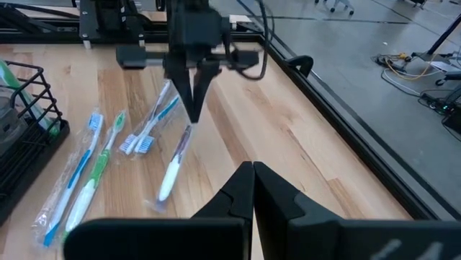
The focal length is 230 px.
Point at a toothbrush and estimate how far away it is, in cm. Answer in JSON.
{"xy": [96, 119], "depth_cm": 34.1}
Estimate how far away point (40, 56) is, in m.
0.434
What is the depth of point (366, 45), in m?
3.207
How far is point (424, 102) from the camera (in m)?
2.424
